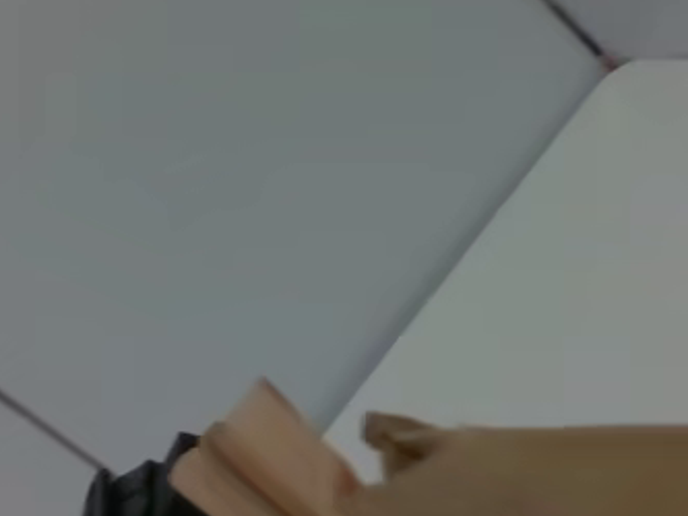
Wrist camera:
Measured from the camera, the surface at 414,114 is 31 inches away.
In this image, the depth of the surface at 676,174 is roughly 27 inches.
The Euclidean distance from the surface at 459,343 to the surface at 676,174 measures 6 inches.
